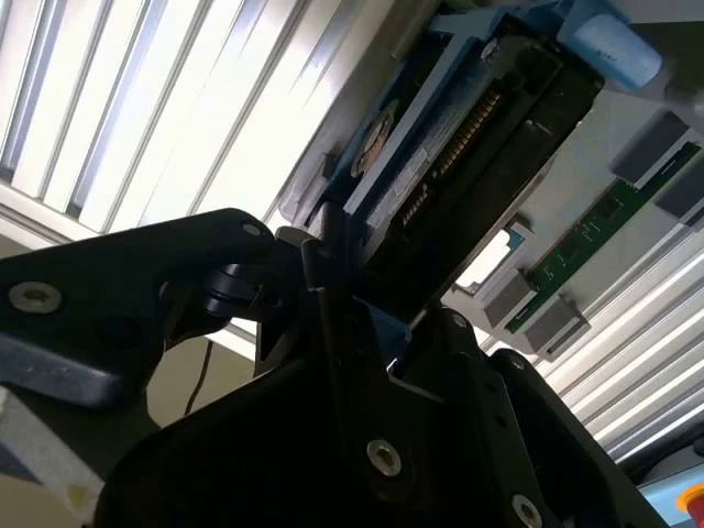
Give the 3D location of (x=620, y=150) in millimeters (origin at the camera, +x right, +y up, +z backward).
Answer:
(147, 62, -234)

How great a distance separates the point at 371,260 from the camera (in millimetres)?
118

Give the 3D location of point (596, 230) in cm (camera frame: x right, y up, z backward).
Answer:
(13.7, 1.8, -24.2)

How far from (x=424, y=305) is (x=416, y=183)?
0.032 meters

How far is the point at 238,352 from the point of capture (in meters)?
0.313

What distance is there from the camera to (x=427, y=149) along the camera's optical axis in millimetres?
120

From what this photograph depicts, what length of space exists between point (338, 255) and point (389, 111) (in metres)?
0.088

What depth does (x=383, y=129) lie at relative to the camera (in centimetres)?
17.7

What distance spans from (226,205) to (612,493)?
23.2cm

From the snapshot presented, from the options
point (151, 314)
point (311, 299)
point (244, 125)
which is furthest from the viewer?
point (244, 125)

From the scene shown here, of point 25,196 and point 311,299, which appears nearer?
point 311,299

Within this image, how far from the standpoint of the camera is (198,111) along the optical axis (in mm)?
234

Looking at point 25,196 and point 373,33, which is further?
point 25,196

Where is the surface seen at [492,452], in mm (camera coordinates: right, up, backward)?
(24, -32, -74)

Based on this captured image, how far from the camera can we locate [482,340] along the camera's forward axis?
30.5cm

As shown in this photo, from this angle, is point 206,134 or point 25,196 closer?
point 206,134

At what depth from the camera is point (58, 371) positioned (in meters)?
0.062

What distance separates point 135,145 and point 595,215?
10.38 inches

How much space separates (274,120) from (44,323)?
193mm

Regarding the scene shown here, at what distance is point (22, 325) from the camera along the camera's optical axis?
0.204ft

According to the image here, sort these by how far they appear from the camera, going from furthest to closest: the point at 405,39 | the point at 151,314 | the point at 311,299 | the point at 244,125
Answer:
the point at 244,125
the point at 405,39
the point at 311,299
the point at 151,314

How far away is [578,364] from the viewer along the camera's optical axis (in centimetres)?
31.8

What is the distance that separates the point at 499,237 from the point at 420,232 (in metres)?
0.147
